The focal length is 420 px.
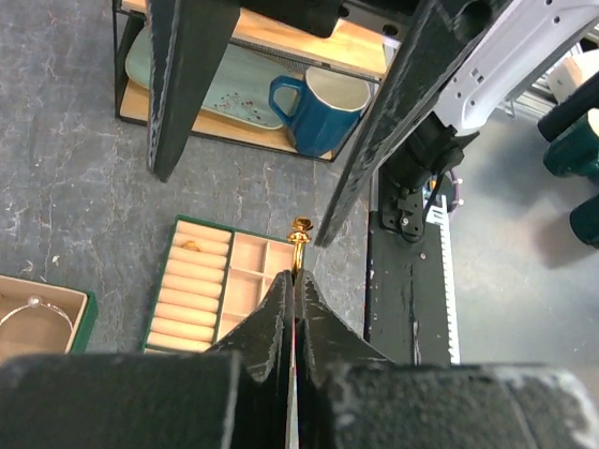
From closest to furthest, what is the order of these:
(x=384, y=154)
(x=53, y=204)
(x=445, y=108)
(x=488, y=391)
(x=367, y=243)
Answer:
(x=488, y=391) → (x=384, y=154) → (x=53, y=204) → (x=445, y=108) → (x=367, y=243)

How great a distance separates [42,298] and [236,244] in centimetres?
20.2

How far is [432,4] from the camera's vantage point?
10.3 centimetres

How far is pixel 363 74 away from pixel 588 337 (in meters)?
0.52

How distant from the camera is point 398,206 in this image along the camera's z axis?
601 millimetres

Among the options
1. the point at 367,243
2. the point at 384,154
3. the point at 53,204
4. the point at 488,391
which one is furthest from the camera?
the point at 367,243

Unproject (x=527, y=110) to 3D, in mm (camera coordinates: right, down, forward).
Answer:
(471, -234, 863)

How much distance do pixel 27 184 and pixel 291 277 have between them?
1.427 ft

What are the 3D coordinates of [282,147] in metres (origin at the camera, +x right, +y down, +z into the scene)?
(-0.024, -0.107, 0.584)

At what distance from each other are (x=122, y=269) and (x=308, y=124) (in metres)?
0.27

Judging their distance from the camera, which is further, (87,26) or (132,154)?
(87,26)

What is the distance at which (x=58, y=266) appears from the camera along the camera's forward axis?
42.5 centimetres

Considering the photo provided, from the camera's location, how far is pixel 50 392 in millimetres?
32

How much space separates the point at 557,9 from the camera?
1.252ft

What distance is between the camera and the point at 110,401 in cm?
3.2

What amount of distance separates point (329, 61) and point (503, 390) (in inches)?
18.49

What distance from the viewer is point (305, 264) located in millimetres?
524

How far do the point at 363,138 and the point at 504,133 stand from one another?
2.578ft

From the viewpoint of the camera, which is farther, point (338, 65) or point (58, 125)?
point (58, 125)

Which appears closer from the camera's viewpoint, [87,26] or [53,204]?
[53,204]

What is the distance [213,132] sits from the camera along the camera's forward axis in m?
0.56

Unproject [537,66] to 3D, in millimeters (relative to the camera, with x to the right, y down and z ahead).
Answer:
(243, -161, 427)

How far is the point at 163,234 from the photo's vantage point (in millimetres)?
479
